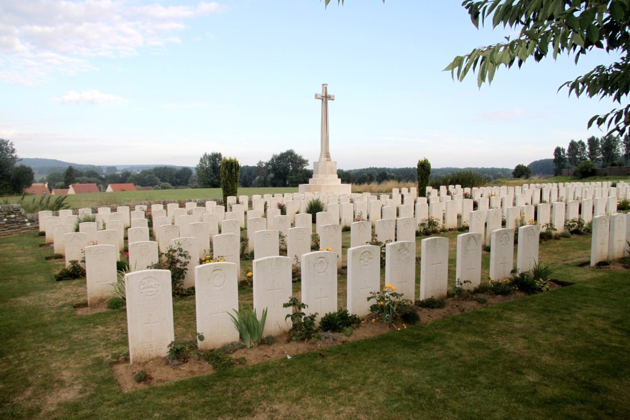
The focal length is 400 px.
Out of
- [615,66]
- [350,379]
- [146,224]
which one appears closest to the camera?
[615,66]

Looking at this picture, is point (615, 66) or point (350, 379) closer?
point (615, 66)

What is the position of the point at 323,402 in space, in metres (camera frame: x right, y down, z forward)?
(0.08, 1.76, 3.65)

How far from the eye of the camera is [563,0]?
2.55 metres

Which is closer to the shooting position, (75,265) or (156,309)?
(156,309)

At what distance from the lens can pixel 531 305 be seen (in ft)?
19.8

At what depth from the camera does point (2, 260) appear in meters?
10.0

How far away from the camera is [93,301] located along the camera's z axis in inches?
256

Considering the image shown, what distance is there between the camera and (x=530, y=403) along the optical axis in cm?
358

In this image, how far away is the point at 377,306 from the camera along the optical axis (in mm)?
5453

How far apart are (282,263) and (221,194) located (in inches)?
902

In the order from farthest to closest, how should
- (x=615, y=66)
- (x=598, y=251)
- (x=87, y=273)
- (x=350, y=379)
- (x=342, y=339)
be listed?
(x=598, y=251) > (x=87, y=273) > (x=342, y=339) > (x=350, y=379) > (x=615, y=66)

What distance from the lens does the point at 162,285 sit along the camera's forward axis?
14.8 ft

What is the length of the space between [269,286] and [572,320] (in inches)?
162

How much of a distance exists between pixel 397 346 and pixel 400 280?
130 centimetres

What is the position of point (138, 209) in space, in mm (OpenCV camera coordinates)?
(-6932, -24, 15664)

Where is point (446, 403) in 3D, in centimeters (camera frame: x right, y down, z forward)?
(119, 175, 361)

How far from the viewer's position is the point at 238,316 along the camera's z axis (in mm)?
4801

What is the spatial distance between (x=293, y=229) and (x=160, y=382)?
14.8 ft

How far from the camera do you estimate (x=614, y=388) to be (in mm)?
3775

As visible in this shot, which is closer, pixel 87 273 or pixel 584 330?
pixel 584 330

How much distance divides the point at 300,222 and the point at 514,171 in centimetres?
3388

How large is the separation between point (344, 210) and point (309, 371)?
1024 centimetres
